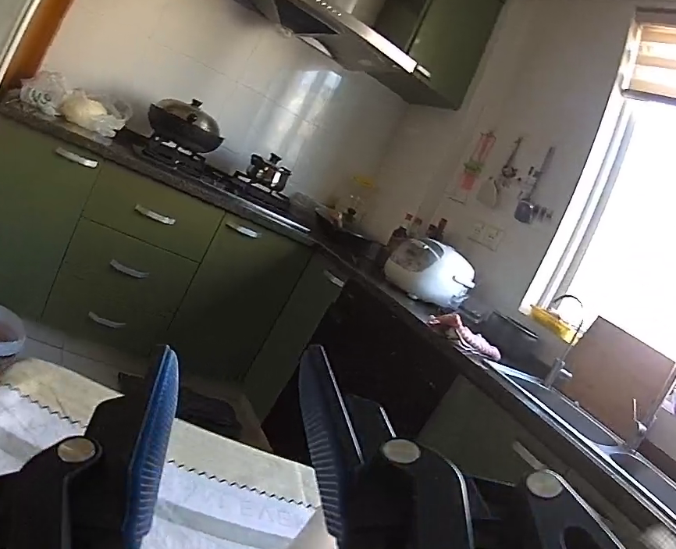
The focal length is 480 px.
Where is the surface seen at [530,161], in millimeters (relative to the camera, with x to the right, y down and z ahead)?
(834, -455, 1893)

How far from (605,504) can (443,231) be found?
59.56 inches

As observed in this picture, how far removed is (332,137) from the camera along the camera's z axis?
2.362m

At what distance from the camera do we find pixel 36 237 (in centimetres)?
139.1

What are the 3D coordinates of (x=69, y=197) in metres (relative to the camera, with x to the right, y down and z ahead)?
(-0.880, -0.252, 1.396)

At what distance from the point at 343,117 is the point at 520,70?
0.935m

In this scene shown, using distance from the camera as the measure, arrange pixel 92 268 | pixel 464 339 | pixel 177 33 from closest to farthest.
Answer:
pixel 464 339
pixel 92 268
pixel 177 33

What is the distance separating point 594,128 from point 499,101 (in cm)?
55.3

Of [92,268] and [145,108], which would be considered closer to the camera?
[92,268]

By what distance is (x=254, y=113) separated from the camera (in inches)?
83.58

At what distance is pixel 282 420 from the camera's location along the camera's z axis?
1.699 m

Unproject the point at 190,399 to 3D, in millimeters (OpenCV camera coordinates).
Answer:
(-563, 500, 1791)

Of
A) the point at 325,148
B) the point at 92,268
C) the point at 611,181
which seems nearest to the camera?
the point at 92,268

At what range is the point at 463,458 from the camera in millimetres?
1076

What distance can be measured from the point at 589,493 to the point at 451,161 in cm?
170.9

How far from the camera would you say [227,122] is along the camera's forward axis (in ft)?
6.816

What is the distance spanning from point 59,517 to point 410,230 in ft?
7.217

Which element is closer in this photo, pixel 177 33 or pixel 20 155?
pixel 20 155

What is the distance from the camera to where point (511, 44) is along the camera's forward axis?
2091 millimetres

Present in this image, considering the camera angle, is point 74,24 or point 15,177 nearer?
point 15,177

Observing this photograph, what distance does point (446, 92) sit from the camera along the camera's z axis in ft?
7.003

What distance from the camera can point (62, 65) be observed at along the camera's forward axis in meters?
1.637

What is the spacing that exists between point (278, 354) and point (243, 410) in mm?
288
